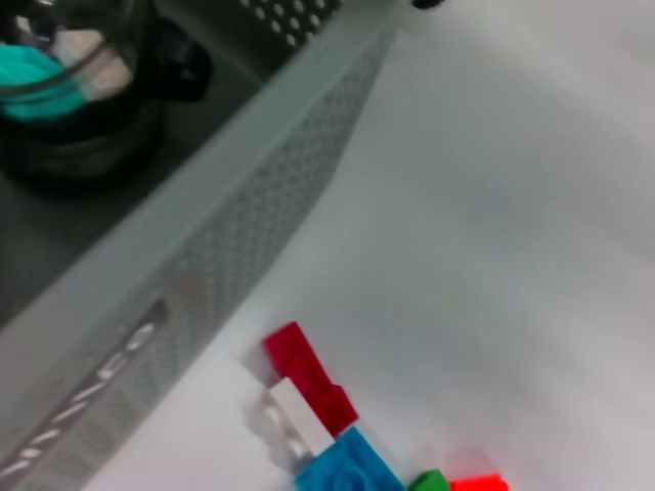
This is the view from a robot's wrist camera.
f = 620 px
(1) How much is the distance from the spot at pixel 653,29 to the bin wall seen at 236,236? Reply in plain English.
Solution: The real-world distance between the spot at pixel 653,29 and the bin wall seen at 236,236 is approximately 339 millimetres.
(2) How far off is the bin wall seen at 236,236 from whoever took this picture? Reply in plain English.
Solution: The depth of the bin wall seen at 236,236 is 182 millimetres.
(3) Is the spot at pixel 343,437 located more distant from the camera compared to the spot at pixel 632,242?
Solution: No
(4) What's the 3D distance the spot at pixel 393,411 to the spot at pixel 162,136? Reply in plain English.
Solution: The spot at pixel 393,411 and the spot at pixel 162,136 sit about 162 millimetres from each other.
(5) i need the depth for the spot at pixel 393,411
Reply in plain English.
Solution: Looking through the camera, the spot at pixel 393,411 is about 265 millimetres away.
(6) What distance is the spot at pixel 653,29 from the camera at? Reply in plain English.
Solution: By my estimate, the spot at pixel 653,29 is 391 millimetres from the camera.
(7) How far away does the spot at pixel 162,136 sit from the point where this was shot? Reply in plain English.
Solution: The spot at pixel 162,136 lies at roughly 290 millimetres from the camera.
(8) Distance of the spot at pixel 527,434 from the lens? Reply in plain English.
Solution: Measured from the camera, the spot at pixel 527,434 is 271 millimetres away.
